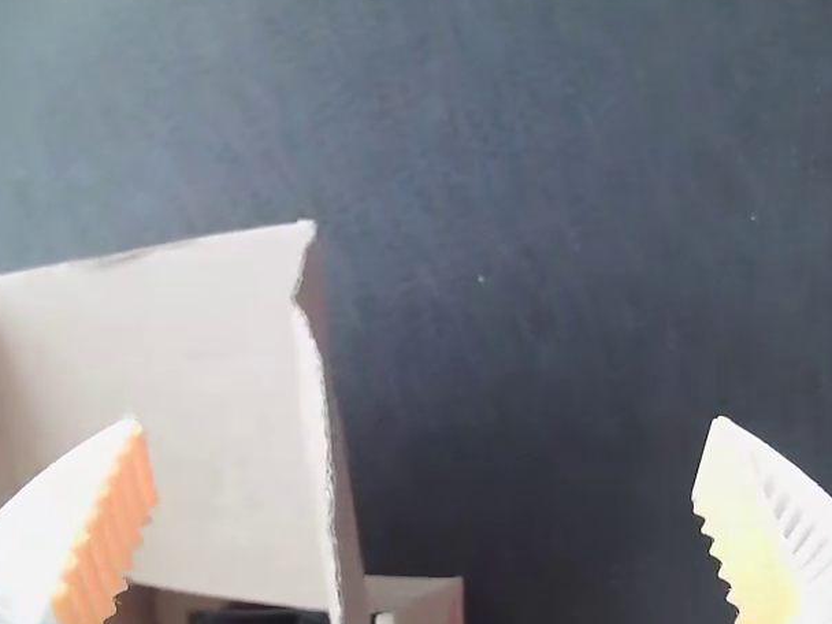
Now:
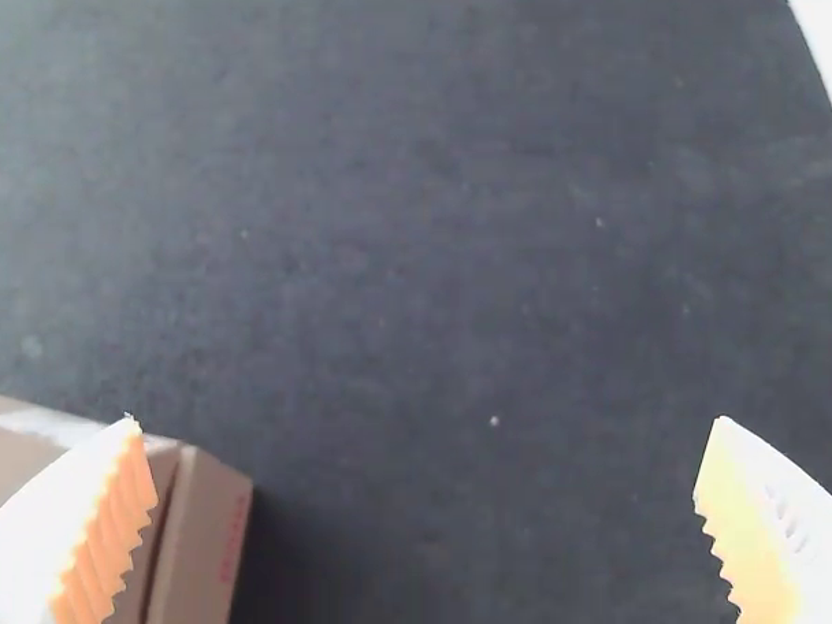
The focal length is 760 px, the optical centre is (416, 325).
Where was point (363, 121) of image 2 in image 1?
[618, 117]
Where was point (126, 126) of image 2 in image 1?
[305, 120]
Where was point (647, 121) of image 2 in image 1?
out of view
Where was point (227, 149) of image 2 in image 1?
[446, 155]
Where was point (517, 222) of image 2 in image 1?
[812, 266]
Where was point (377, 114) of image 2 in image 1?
[634, 108]
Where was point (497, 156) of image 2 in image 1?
[784, 173]
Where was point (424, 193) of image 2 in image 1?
[704, 224]
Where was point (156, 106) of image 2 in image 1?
[342, 92]
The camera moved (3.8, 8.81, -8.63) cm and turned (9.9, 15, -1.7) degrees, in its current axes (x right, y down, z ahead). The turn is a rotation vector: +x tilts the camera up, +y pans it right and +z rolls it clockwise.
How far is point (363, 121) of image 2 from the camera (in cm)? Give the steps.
Same point in image 1: (618, 117)
Lens distortion: too large to triangulate
Estimated depth ≈ 44.6 cm
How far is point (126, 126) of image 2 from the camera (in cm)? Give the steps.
Same point in image 1: (305, 120)
Lens distortion: too large to triangulate
Estimated depth ≈ 46.3 cm
